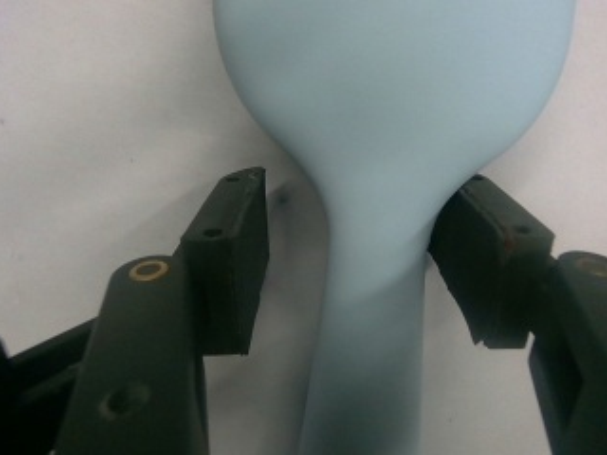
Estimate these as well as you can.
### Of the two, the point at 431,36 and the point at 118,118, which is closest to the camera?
point at 431,36

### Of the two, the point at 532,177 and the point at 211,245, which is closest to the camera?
point at 211,245

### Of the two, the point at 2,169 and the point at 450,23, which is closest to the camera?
point at 450,23

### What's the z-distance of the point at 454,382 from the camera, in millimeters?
109

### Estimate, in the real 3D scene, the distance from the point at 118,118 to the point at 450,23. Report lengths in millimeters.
84

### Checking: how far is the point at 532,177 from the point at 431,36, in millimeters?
62

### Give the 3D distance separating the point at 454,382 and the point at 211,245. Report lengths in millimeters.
79

